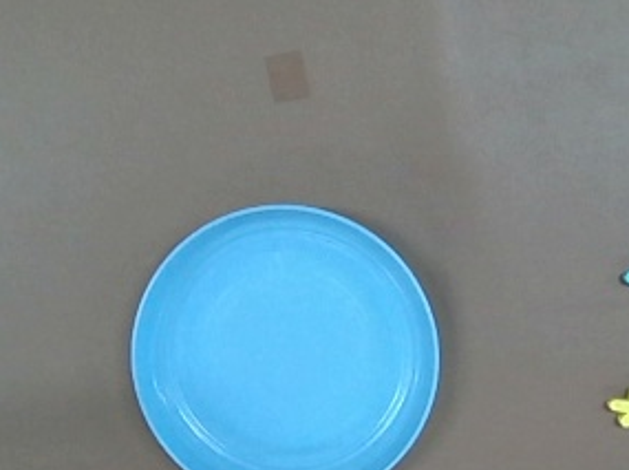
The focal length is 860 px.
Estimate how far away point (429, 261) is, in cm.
56.3
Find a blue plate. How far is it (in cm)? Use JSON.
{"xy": [285, 347], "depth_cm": 56.8}
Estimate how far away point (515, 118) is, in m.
0.547
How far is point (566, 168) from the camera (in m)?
0.552
